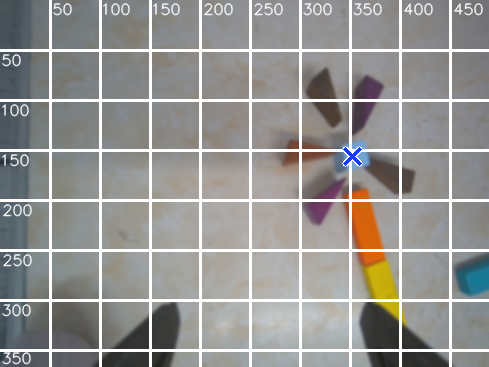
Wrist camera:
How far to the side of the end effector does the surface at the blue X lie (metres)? right by 0.106 meters
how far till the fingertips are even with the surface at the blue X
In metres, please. roughly 0.177 meters
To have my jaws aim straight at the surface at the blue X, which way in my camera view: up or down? up
